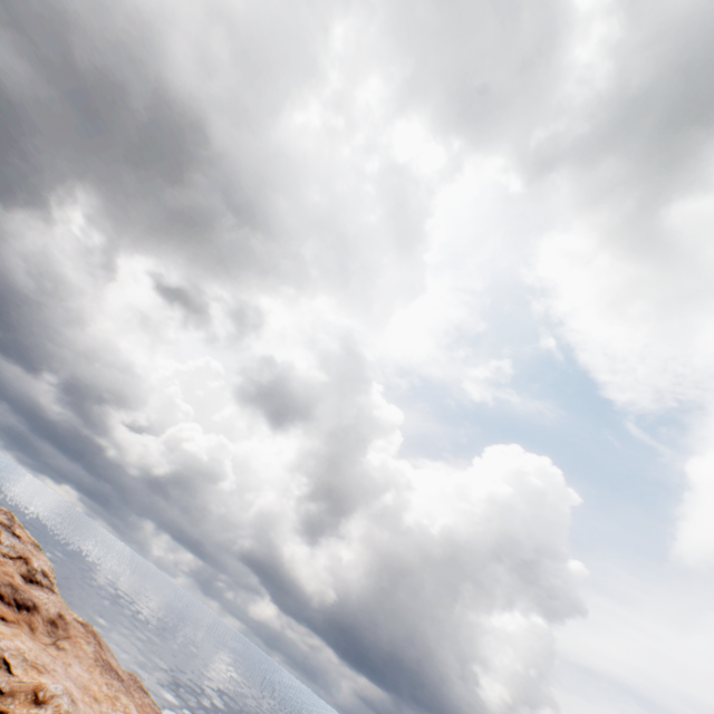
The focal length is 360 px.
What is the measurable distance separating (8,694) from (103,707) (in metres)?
11.5

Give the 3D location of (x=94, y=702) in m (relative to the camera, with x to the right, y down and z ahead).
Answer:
(-24.03, 31.58, 32.66)

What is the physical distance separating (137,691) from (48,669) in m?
15.4

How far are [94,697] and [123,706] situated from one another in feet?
14.3

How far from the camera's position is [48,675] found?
101ft

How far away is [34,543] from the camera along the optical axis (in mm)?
48688

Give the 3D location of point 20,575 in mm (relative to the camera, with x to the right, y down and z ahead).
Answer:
(-40014, 25946, 42469)

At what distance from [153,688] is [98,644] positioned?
2175 inches

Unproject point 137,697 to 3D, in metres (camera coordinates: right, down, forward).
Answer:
(-24.74, 38.46, 40.28)

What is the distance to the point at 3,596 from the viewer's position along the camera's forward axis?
33625 millimetres

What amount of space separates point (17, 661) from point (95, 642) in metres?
12.8

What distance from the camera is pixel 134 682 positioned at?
4256cm

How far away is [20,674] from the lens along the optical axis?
29.0m

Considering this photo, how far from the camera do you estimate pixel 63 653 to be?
117ft

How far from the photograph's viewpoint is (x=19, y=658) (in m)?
29.9

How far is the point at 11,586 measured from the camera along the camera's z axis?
34.9 meters

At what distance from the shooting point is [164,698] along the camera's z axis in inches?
3007

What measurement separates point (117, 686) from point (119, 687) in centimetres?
37
